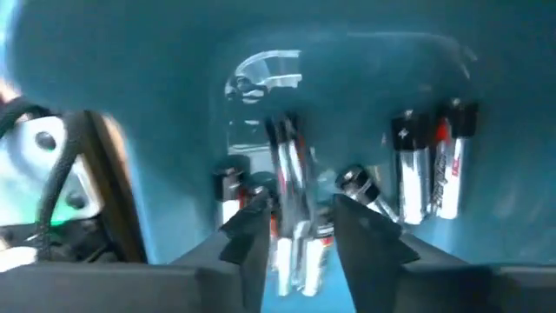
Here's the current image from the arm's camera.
Straight-line range from the fingertips to the blurred silvery battery at (295, 221): 1 in.
